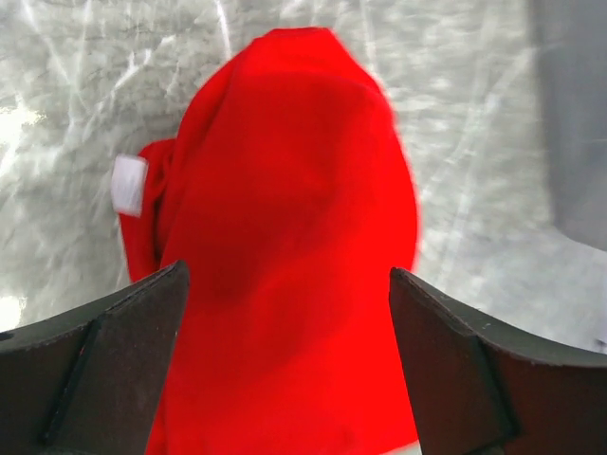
- Along the horizontal axis of the image, is the white label left or right of the cloth at pixel 279,191?
- left
- Quick check: if the gripper pushes 3.2 in straight ahead, do the fingertips go beyond the white label? Reply YES or NO.
- YES
